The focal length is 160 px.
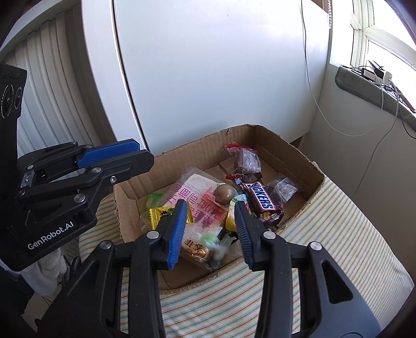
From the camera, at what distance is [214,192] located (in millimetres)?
195

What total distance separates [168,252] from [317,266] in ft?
0.23

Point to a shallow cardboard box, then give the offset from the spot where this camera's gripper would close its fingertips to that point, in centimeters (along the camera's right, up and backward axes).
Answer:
(291, 153), offset (12.9, 5.3, -10.0)

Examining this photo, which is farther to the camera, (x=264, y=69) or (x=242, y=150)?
(x=264, y=69)

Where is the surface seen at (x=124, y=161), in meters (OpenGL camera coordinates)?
(-0.059, 0.002, -0.101)

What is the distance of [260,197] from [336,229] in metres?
0.15

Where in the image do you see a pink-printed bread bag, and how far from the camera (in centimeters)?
[200, 198], 19.3 centimeters

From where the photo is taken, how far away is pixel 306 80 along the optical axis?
1.209ft

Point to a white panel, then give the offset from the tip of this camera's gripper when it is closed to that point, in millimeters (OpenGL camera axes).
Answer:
(208, 65), offset (-3, 193, -90)

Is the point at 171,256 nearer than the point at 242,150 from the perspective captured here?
Yes

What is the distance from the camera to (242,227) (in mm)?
94

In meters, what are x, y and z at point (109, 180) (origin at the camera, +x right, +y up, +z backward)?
(-0.063, -0.010, -0.088)

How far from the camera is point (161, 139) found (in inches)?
10.20

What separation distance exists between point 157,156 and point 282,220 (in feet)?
0.66

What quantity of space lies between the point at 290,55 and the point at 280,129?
23.0 cm

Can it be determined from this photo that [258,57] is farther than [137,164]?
Yes

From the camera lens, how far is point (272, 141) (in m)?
0.26

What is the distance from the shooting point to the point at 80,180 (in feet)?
0.22

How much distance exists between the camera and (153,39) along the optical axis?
153mm

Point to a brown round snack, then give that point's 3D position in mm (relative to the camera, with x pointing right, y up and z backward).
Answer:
(224, 194), at (18, -36, -189)

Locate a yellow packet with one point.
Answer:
[159,216]

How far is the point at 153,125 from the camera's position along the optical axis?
235 mm
